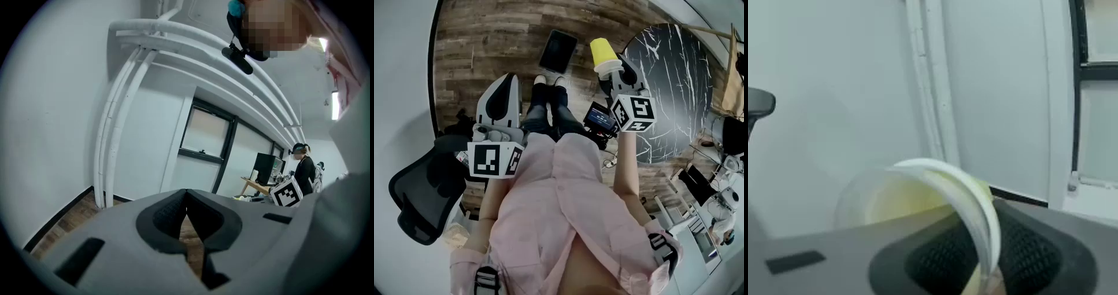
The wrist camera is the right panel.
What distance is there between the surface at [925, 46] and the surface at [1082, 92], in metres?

About 1.011 m, straight-line.

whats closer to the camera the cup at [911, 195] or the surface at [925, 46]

The cup at [911, 195] is closer.

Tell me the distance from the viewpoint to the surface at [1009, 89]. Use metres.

0.897 m.

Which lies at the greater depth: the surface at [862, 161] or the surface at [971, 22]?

The surface at [862, 161].

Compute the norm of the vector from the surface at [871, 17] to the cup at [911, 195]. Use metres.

approx 1.401 m

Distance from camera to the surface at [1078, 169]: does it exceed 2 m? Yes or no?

no

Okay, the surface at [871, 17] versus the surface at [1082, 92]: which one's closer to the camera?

Going with the surface at [1082, 92].

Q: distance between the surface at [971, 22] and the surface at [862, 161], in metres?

It comes to 1.159 m.

